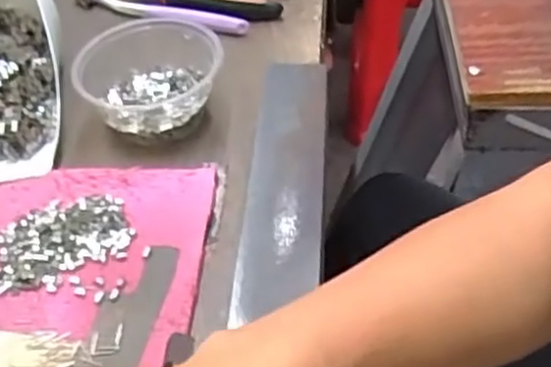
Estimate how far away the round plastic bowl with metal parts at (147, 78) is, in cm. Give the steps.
Opposite edges: (70, 71), (219, 71)
Actual size ≈ 11.1 cm
Size in pixels = 219 - 70 = 149 px
Focal length ≈ 710 px
Depth = focal length · actual size / size in pixels = 710 · 11.1 / 149 = 52.9 cm
